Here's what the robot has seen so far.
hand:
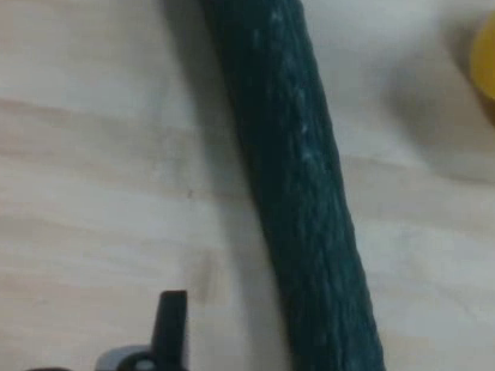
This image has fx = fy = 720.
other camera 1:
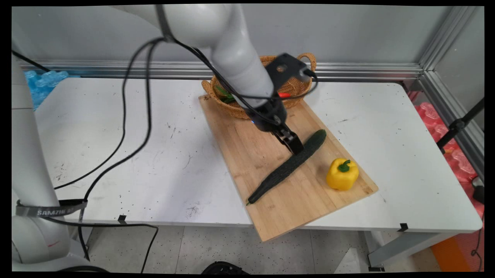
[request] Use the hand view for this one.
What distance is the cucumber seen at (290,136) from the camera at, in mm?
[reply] About 283 millimeters
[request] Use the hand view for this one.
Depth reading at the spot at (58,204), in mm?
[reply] About 298 millimeters
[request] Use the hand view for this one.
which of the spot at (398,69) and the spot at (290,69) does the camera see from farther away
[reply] The spot at (398,69)
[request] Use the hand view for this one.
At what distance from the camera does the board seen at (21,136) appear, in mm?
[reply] About 300 millimeters
